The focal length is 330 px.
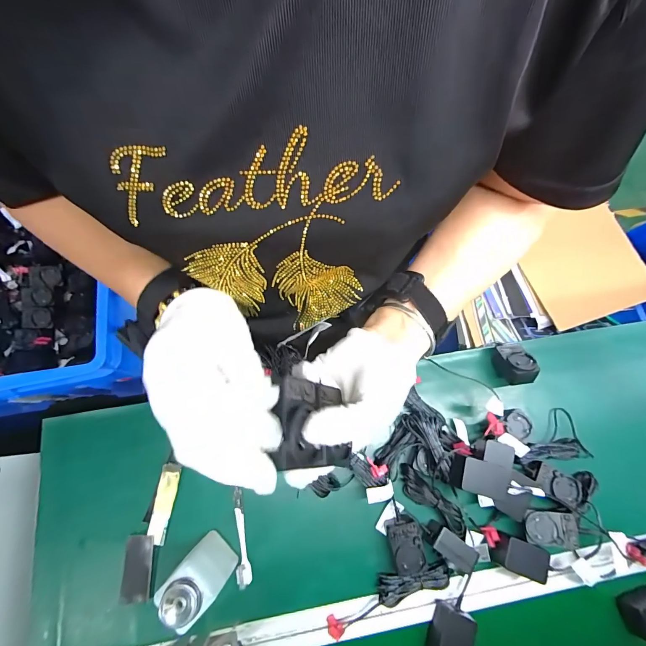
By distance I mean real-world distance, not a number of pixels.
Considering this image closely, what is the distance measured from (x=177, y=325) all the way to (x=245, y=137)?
12.6 centimetres

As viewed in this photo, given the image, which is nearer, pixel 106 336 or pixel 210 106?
pixel 210 106

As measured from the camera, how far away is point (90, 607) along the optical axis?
16.03 inches

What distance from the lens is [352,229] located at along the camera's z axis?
0.641 ft

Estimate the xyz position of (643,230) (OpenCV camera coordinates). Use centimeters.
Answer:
(103.8, -29.8, 107.0)

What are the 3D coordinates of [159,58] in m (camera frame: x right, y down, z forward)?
(-0.069, -0.112, 0.140)

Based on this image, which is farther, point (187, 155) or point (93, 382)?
point (93, 382)

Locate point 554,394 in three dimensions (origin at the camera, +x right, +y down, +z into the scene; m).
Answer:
(0.400, 0.123, 0.573)

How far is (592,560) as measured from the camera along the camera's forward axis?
1.379ft

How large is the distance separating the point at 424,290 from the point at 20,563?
0.68m

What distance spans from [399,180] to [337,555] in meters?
0.47

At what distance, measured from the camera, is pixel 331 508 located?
46.2 cm

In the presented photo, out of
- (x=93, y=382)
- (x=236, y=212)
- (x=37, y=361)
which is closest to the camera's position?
(x=236, y=212)

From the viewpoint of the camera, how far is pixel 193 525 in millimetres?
441

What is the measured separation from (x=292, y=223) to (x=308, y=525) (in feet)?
1.41

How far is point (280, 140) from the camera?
0.17 m

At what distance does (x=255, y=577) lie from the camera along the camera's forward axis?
16.80 inches

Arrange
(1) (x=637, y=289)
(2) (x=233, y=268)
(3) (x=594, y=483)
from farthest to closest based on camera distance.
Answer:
(1) (x=637, y=289), (3) (x=594, y=483), (2) (x=233, y=268)

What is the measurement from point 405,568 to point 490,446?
0.618 feet

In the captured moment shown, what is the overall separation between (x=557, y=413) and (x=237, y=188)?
0.57m

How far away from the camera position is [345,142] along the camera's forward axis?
164 millimetres

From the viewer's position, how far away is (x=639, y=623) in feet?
1.36

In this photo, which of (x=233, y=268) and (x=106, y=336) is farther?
(x=106, y=336)
